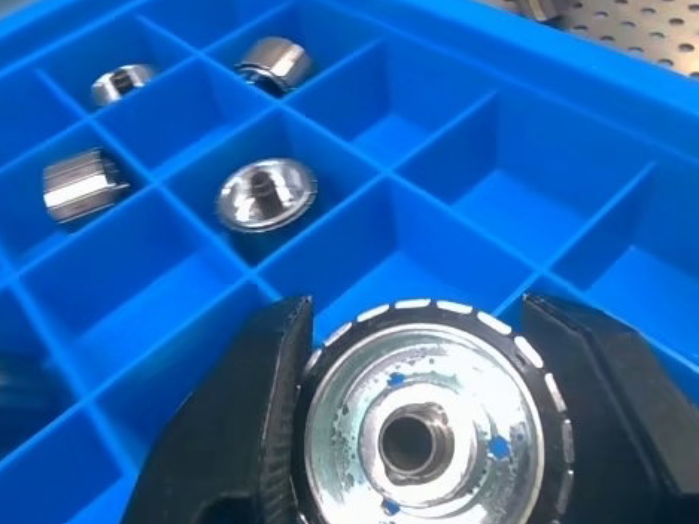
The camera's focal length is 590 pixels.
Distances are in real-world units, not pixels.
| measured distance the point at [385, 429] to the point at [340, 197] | 13.0 cm |
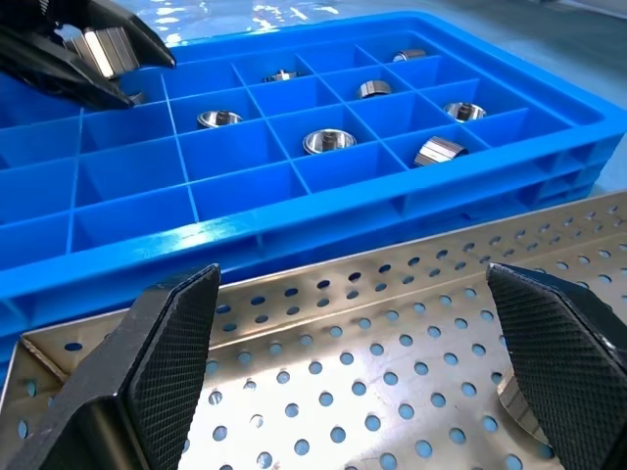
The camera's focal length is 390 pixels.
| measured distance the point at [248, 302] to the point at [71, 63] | 16.0 cm |
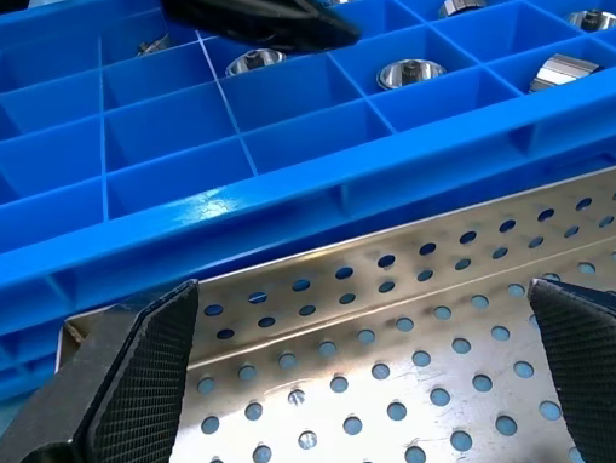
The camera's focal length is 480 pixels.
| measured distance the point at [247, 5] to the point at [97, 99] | 11.6 cm |
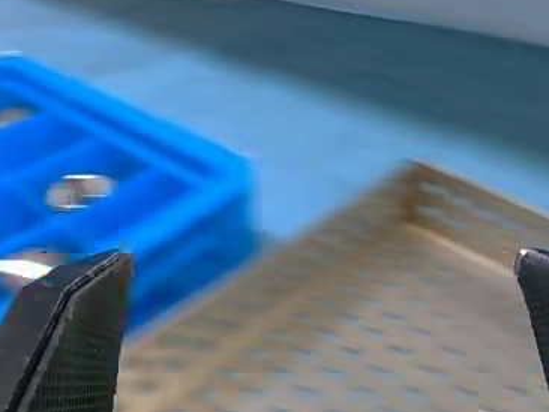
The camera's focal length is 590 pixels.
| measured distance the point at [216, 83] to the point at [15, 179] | 21.1 cm |
